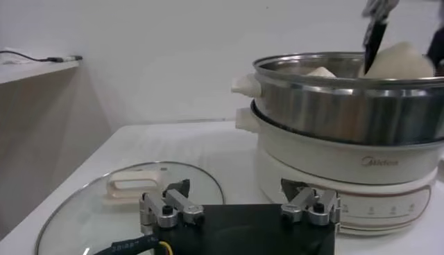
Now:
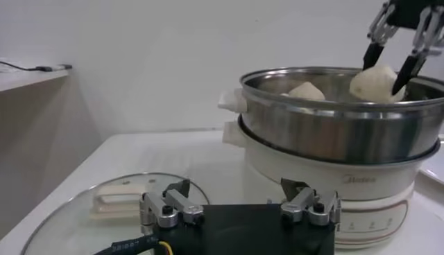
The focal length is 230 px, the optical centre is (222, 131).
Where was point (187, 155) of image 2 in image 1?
[198, 145]
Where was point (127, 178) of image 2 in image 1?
[139, 166]
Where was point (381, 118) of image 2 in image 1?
[405, 96]
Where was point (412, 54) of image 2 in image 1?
[439, 27]
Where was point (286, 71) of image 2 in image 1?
[299, 57]
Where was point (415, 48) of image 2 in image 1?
[441, 21]
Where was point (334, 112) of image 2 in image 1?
[352, 90]
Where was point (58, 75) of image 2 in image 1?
[69, 66]
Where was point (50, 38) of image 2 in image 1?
[61, 29]
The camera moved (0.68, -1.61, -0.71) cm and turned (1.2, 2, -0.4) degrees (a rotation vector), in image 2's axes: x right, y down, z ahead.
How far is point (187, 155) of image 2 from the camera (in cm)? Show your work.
In image 1: (198, 145)
Lens distortion: small
With the camera's turn undone = (198, 145) rotated by (-1.2, -2, 0.4) degrees = (190, 150)
Disparity in y = 150 − 155 = -5 px, too small to triangulate
Estimated depth ≈ 62.6 cm
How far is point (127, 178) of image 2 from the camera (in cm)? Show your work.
In image 1: (139, 166)
Lens distortion: small
With the camera's turn undone = (139, 166) rotated by (-1.2, -2, 0.4) degrees = (129, 171)
Disparity in y = 171 − 178 = -7 px, too small to triangulate
Estimated depth ≈ 52.2 cm
